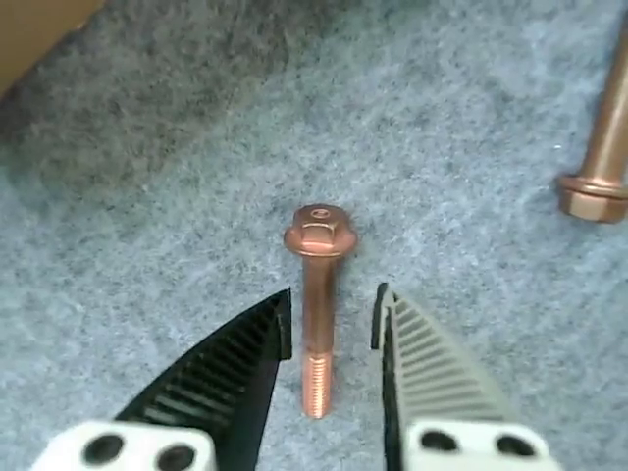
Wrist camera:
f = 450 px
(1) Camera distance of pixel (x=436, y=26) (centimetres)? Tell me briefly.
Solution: The camera is separated from pixel (x=436, y=26) by 10.3cm.
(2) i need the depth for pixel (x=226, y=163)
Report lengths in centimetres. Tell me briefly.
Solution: The z-distance from the camera to pixel (x=226, y=163) is 11.8cm.
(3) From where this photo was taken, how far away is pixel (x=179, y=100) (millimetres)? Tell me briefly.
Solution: Pixel (x=179, y=100) is at a depth of 113mm.
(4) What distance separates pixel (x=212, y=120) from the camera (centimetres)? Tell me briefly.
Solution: Pixel (x=212, y=120) is at a depth of 11.4cm.
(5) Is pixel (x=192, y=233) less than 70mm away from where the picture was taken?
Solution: no
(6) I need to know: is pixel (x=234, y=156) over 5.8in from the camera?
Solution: no
